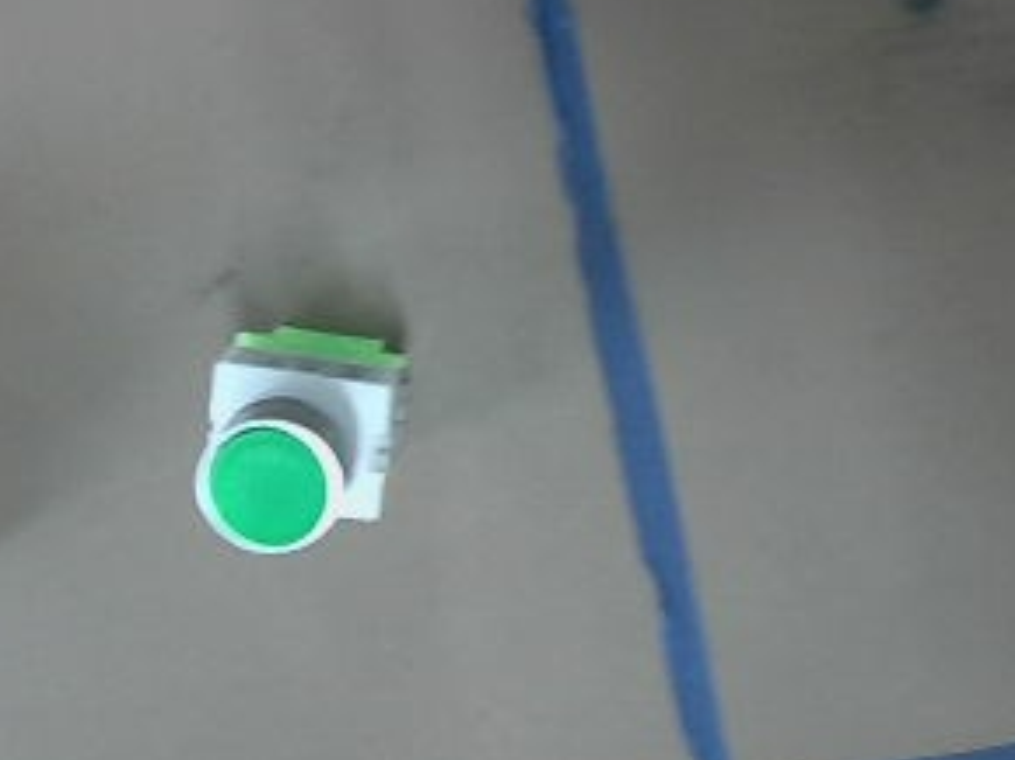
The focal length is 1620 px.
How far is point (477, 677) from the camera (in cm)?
38.0
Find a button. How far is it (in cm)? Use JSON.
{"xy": [292, 457], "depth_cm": 30.5}
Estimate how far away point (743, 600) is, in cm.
37.3
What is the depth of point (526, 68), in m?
0.350
